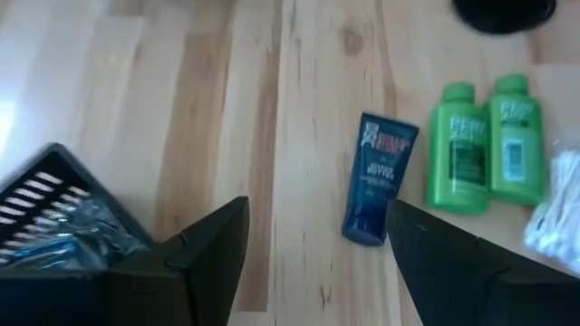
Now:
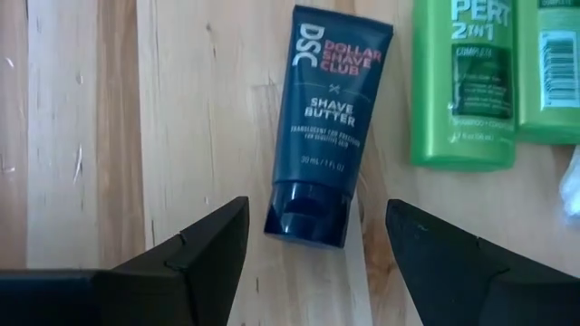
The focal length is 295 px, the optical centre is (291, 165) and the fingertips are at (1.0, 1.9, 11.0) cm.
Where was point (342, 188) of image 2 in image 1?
[384, 209]
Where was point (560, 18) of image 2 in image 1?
[514, 133]
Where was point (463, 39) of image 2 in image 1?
[456, 138]
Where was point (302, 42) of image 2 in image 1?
[366, 132]
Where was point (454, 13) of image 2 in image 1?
[451, 124]
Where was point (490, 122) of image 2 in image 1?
[472, 185]
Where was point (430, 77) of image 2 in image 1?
[437, 157]
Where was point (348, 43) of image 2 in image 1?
[392, 135]
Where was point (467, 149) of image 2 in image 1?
[458, 198]
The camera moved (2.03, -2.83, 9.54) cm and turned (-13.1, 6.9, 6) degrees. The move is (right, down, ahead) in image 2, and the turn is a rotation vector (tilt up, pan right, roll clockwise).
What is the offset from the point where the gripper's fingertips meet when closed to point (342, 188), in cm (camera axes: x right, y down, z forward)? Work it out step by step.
Same point in image 1: (384, 209)
Lens distortion: small
Corrected for the turn = (384, 209) rotated by (13.1, -6.9, -6) degrees = (346, 133)
Disparity in y = 133 − 188 = -55 px
Pixels from centre = 133 − 165 = -32 px
Depth = (focal length × move down − pixels from centre × move ahead) ÷ disparity = (295 × (-2.83) − (-32) × 9.54) ÷ (-55) = (-834.85 − (-305.28)) ÷ (-55) = -529.57 ÷ (-55) = 9.6 cm
Right of the camera = (x − centre x) × depth ÷ focal length = (342 − 291) × 9.6 ÷ 295 = 1.7 cm
Down from the camera = (y − centre y) × depth ÷ focal length = (188 − 165) × 9.6 ÷ 295 = 0.7 cm
From the fingertips = (right, down, depth) − fingertips = (1.7, 0.7, 9.6) − (1.0, 1.9, 11.0) = (0.7, -1.2, -1.4) cm
Would closing now pinch that exact spot? maybe
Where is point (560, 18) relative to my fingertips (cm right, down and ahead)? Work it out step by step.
Same point in image 1: (514, 133)
Lens distortion: small
Corrected for the turn = (514, 133) rotated by (13.1, -6.9, -6) degrees = (466, 46)
Disparity in x = 466 − 560 = -94 px
Pixels from centre = 466 − 291 = 175 px
Depth = (focal length × move right − pixels from centre × move ahead) ÷ disparity = (295 × 2.03 − 175 × 9.54) ÷ (-94) = (598.85 − 1669.5) ÷ (-94) = -1070.65 ÷ (-94) = 11.4 cm
Right of the camera ≈ 10.5 cm
Down from the camera ≈ -5.8 cm
From the fingertips = (right, down, depth) − fingertips = (10.5, -5.8, 11.4) − (1.0, 1.9, 11.0) = (9.5, -7.7, 0.4) cm
Would closing now pinch that exact spot? no
